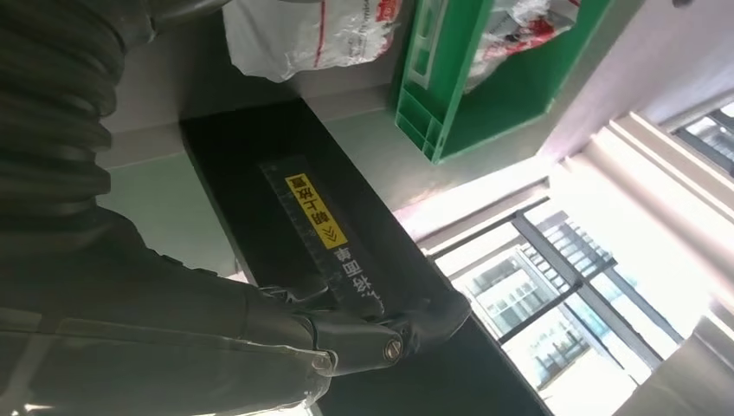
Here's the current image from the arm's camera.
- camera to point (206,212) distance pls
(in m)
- approx. 0.547 metres
